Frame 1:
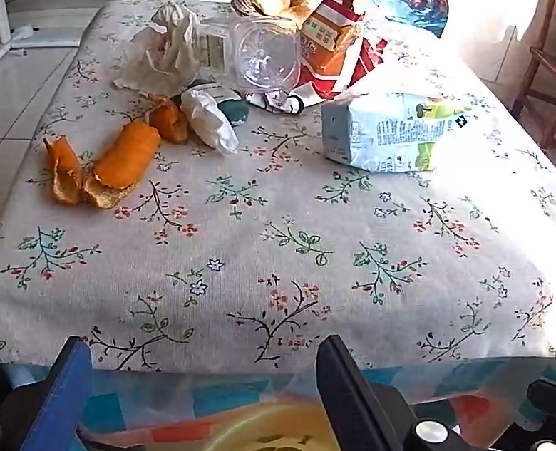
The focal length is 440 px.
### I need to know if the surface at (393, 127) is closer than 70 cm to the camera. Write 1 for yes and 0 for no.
1

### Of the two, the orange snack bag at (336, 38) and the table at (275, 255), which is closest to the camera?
table

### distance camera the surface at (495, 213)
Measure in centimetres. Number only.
33

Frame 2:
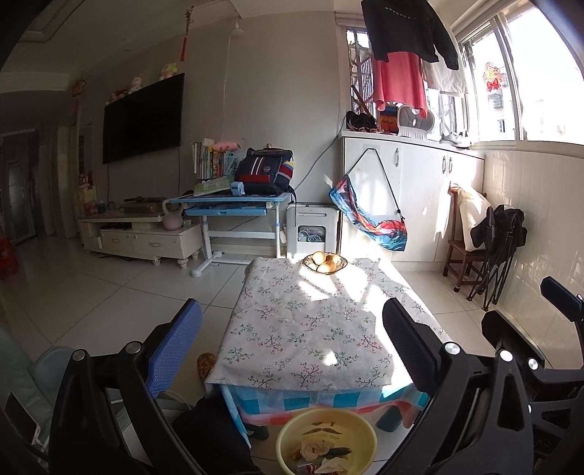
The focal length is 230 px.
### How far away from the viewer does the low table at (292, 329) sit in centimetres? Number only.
47

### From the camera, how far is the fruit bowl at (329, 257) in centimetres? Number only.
78

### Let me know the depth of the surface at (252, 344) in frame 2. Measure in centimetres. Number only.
42

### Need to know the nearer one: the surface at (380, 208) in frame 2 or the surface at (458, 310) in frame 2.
surface at (458, 310) in frame 2

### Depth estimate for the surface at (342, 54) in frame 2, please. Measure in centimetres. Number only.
137

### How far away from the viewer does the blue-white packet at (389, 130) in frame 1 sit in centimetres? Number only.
32

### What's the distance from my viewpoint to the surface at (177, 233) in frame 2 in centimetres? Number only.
156

